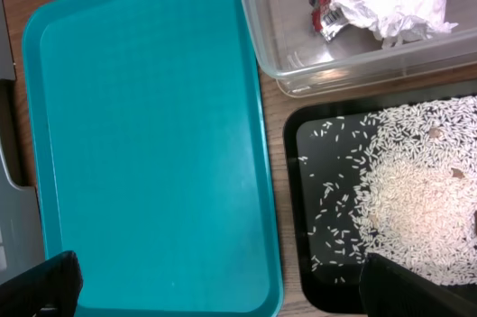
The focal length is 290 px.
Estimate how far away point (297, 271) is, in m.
0.304
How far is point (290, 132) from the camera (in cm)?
30.2
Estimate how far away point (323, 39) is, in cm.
29.0
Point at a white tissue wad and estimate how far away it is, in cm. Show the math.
Pixel: (403, 21)
Edge pixels: (351, 23), (456, 23)
Size in pixels = 456 - 351 = 105 px
Physical size: about 7.6 cm
Depth = focal length * physical size / size in pixels = 290 * 7.6 / 105 = 21.0 cm
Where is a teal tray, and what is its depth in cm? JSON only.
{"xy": [156, 199], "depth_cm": 34.9}
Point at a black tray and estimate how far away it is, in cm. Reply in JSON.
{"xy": [334, 297], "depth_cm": 29.2}
